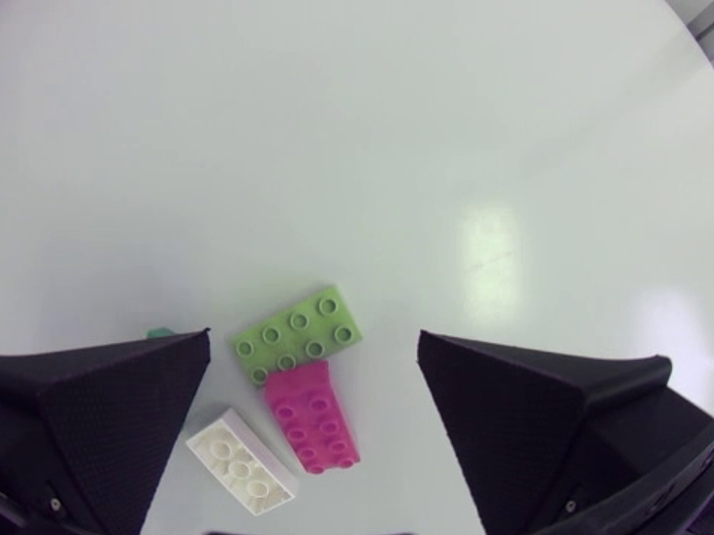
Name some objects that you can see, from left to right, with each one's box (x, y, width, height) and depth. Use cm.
- white toy brick: [186, 409, 112, 107], 16.2 cm
- teal toy brick: [231, 286, 131, 99], 16.9 cm
- pink toy brick: [264, 360, 96, 114], 14.8 cm

